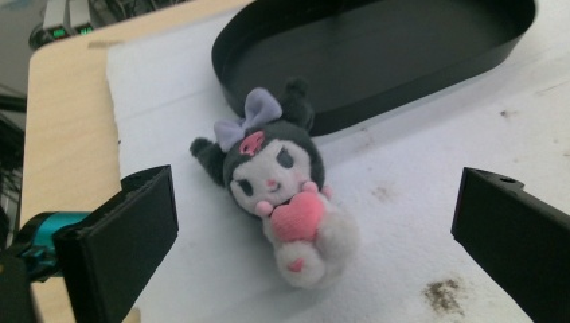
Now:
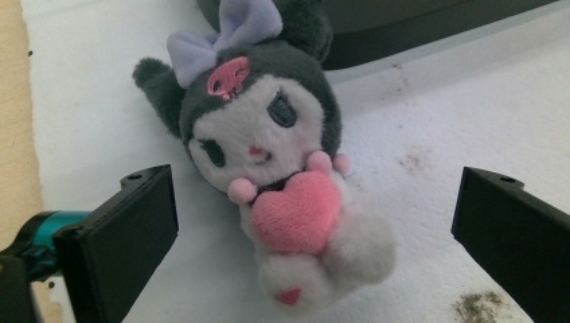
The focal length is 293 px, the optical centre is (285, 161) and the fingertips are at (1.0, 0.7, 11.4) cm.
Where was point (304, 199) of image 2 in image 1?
[300, 205]
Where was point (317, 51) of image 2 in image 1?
[305, 124]
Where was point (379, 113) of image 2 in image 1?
[355, 161]
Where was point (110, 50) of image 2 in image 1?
[172, 136]
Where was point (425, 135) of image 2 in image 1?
[389, 173]
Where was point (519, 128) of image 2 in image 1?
[455, 163]
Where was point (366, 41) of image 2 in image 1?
[337, 115]
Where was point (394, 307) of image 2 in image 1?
[379, 295]
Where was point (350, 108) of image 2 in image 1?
[334, 159]
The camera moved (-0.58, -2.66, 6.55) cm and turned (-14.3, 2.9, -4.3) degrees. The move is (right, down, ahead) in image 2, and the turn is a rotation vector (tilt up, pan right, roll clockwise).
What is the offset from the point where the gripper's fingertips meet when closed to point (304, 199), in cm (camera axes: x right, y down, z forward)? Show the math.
Same point in image 1: (300, 205)
Lens distortion: small
Without the rotation = (300, 205) rotated by (14.3, -2.9, 4.3) degrees = (284, 132)
Shift in y = 132 - 199 = -67 px
Pixels from centre = 132 - 161 = -29 px
Depth = (focal length * move down - pixels from centre * move ahead) / shift = (293 * (-2.66) - (-29) * 6.55) / (-67) = (-779.38 - (-189.95)) / (-67) = -589.43 / (-67) = 8.8 cm
Right of the camera = (x - centre x) * depth / focal length = (304 - 285) * 8.8 / 293 = 0.6 cm
Down from the camera = (y - centre y) * depth / focal length = (199 - 161) * 8.8 / 293 = 1.1 cm
Offset = (right, down, depth) - fingertips = (0.6, 1.1, 8.8) - (1.0, 0.7, 11.4) = (-0.4, 0.4, -2.6) cm
Would the fingertips close on that exact spot? maybe
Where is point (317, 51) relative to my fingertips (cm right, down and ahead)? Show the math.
Same point in image 1: (305, 124)
Lens distortion: small
Without the rotation = (305, 124) rotated by (14.3, -2.9, 4.3) degrees = (297, 47)
Shift in x = 297 - 317 = -20 px
Pixels from centre = 297 - 285 = 12 px
Depth = (focal length * move right - pixels from centre * move ahead) / shift = (293 * (-0.58) - 12 * 6.55) / (-20) = (-169.94 - 78.6) / (-20) = -248.54 / (-20) = 12.4 cm
Right of the camera = (x - centre x) * depth / focal length = (317 - 285) * 12.4 / 293 = 1.4 cm
Down from the camera = (y - centre y) * depth / focal length = (51 - 161) * 12.4 / 293 = -4.7 cm
Offset = (right, down, depth) - fingertips = (1.4, -4.7, 12.4) - (1.0, 0.7, 11.4) = (0.4, -5.4, 1.0) cm
Would the fingertips close on that exact spot? no
